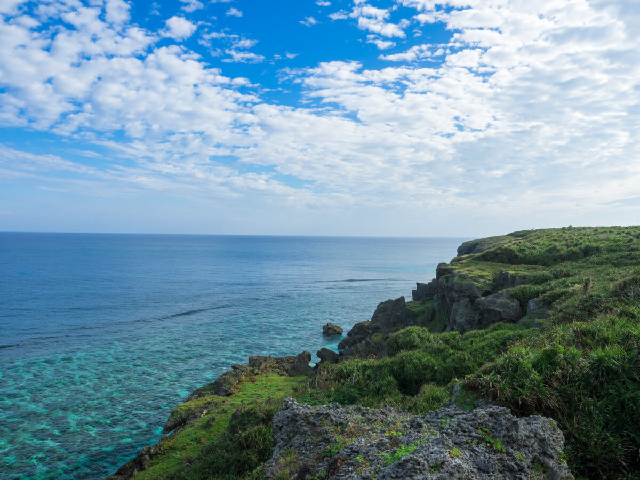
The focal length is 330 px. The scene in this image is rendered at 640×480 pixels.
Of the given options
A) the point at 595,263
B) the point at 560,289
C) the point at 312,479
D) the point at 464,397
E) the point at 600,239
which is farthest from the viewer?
the point at 600,239

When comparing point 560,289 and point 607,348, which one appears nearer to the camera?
point 607,348

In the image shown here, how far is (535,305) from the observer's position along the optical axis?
24.5m

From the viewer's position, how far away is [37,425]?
28.1 m

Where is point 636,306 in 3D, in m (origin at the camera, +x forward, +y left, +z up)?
(15.20, -14.43, -3.03)

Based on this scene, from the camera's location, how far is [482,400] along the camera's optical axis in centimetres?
1077

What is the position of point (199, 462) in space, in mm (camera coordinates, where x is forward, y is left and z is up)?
(16375, 5907, -10937)

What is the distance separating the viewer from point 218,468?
1516 centimetres

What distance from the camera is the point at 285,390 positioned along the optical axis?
28.2 m

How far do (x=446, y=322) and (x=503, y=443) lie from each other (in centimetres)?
3130

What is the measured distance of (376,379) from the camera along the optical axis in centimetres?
1952

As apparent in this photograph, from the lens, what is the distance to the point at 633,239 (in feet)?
117

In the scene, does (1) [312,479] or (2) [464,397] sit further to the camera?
(2) [464,397]

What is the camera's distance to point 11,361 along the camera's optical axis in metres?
41.0

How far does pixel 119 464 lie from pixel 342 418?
68.5 feet

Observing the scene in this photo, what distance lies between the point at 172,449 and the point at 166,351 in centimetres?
2763

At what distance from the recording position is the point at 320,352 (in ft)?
134

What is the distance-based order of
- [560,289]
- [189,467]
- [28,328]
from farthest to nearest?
1. [28,328]
2. [560,289]
3. [189,467]

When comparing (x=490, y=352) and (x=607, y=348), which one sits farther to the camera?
(x=490, y=352)

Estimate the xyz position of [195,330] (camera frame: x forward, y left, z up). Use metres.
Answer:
(54.41, 20.32, -14.84)

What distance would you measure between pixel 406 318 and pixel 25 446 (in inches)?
1631

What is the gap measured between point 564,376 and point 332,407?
8035 millimetres

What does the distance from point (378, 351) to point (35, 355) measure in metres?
43.8
